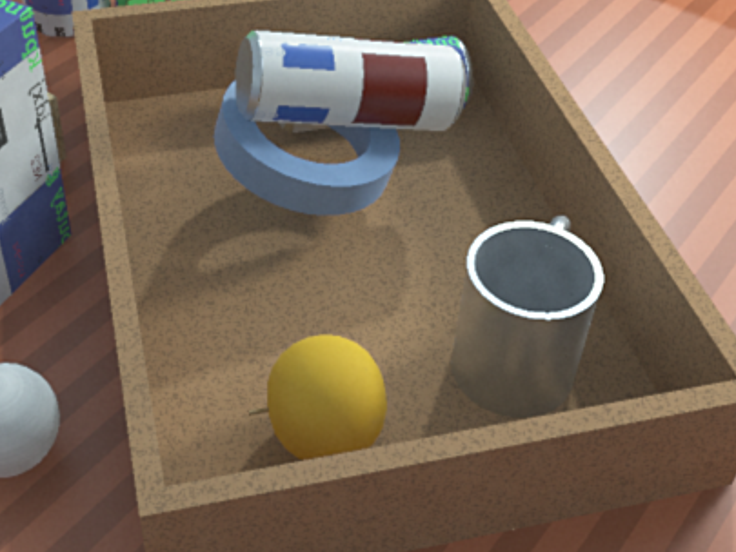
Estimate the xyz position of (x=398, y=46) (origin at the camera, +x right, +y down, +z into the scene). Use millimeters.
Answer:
(19, -139, 655)

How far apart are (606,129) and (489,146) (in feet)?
0.296

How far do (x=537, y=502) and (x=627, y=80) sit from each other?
40.2cm

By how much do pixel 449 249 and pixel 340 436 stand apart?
0.192 m

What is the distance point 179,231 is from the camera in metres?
0.688

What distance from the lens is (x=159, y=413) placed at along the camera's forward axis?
59.1cm

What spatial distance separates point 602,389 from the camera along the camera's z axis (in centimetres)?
62.2

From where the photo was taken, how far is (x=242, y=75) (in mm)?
641

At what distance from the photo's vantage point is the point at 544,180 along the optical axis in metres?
0.724

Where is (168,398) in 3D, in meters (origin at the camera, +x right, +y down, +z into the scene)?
(-0.109, 0.067, 0.598)

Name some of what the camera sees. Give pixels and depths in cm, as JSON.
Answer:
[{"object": "can", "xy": [348, 82], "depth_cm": 63.3}]

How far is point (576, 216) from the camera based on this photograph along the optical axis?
685 mm

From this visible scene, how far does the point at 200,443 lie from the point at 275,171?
16.1 centimetres

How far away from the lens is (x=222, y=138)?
65.1 cm

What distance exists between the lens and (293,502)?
0.490m
